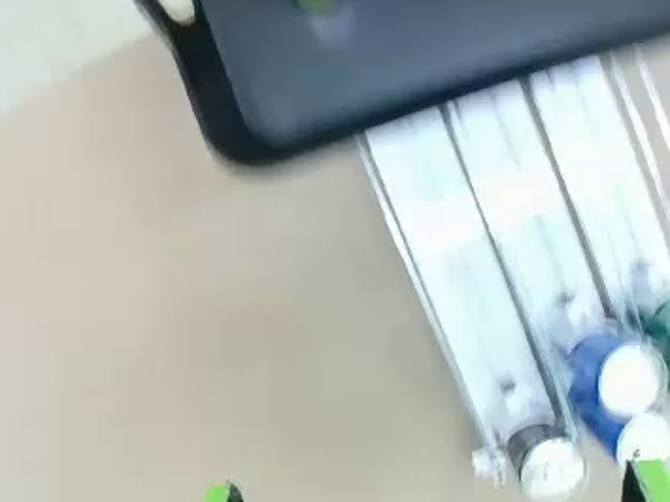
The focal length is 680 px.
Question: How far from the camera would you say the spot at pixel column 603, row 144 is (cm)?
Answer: 55.4

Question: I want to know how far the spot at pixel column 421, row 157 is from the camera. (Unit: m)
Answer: 0.561

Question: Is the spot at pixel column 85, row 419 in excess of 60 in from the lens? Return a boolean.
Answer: false

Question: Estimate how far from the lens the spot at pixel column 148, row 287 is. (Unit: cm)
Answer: 58.8

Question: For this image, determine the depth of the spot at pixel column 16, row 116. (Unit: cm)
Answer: 58.3

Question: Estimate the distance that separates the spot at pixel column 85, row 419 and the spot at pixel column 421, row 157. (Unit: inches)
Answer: 15.2

